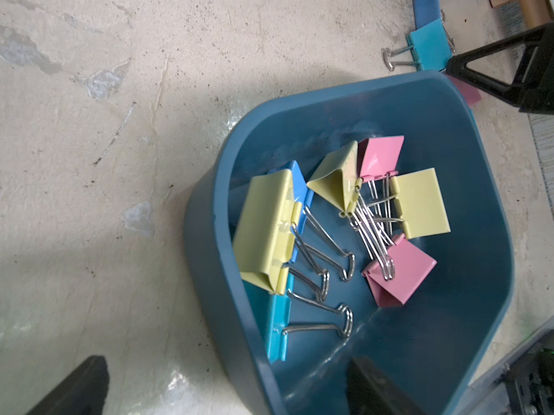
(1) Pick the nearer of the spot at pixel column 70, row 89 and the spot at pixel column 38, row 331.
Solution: spot at pixel column 38, row 331
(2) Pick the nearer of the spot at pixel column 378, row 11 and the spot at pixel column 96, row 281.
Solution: spot at pixel column 96, row 281
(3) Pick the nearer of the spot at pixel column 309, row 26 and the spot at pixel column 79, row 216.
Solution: spot at pixel column 79, row 216
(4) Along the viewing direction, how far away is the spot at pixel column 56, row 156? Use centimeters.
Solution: 11.1
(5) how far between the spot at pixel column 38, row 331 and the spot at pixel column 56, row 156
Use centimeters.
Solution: 7.0
